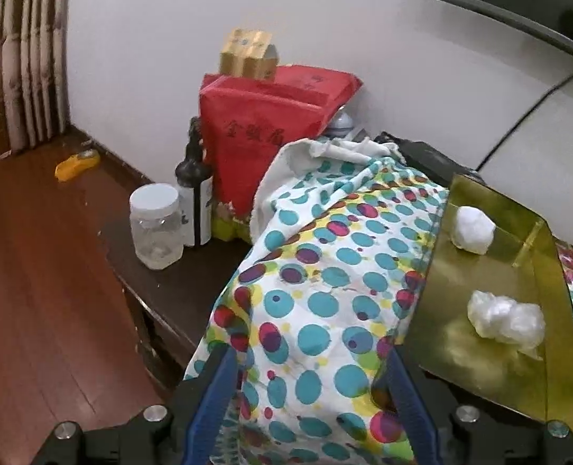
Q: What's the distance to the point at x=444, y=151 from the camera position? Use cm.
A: 54.2 cm.
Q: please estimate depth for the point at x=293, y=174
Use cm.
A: 43.8 cm.
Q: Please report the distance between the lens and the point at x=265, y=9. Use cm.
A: 64.4 cm.
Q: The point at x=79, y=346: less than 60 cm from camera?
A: No.
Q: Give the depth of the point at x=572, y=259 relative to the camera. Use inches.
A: 14.8 in.
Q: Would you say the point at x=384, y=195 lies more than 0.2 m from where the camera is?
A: Yes.
